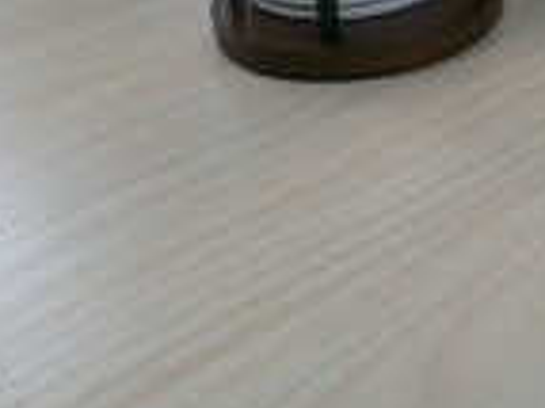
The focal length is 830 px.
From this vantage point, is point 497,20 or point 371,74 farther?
point 497,20

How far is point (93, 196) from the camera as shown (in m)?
0.234

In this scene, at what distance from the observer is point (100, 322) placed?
0.626 ft

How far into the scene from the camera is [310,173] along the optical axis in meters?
0.229

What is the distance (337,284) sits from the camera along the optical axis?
19.1cm

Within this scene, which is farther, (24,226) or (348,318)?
(24,226)

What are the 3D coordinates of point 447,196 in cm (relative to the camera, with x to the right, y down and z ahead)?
(4.4, -0.2, 21.3)

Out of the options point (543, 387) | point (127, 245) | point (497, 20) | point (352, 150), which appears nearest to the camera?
point (543, 387)

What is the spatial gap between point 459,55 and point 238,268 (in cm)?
12.0

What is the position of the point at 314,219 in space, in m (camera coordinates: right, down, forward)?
(0.010, 0.004, 0.212)

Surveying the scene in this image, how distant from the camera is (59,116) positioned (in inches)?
10.83

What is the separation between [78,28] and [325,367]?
0.219m

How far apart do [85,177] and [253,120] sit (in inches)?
2.14

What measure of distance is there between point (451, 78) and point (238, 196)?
8.4 cm

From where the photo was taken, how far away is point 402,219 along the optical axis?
0.207 meters

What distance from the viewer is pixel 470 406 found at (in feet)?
0.519

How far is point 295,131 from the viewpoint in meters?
0.248

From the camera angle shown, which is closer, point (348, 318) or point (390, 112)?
point (348, 318)

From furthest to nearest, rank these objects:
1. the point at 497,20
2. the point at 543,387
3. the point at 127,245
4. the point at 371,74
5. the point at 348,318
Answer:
the point at 497,20, the point at 371,74, the point at 127,245, the point at 348,318, the point at 543,387

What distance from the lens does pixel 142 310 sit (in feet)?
0.632

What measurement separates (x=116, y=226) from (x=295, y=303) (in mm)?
59

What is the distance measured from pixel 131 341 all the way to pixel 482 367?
7.5 centimetres

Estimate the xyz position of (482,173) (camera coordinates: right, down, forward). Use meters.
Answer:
(0.055, -0.008, 0.219)
